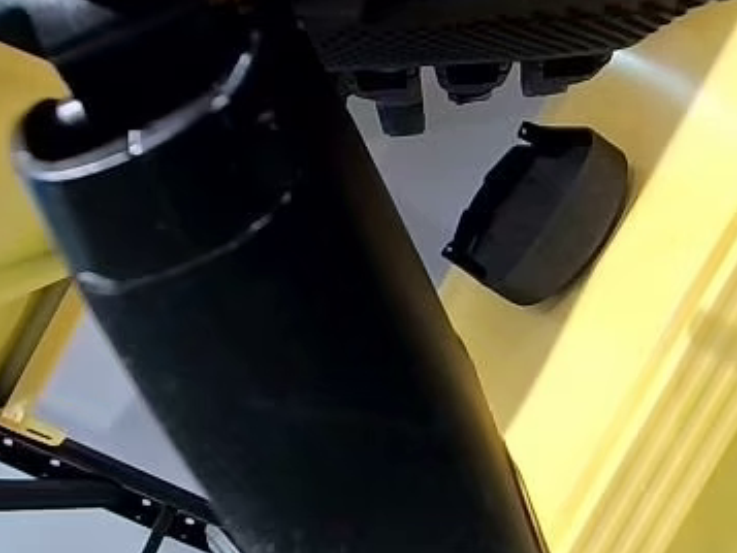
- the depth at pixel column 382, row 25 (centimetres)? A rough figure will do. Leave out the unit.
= 7
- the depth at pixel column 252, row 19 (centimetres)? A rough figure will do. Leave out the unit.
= 6
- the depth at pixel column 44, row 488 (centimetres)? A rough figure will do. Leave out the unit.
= 75
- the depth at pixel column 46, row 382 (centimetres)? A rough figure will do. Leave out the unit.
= 74
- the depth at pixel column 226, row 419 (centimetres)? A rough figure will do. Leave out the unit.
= 7
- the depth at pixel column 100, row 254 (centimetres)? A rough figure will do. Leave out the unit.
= 6
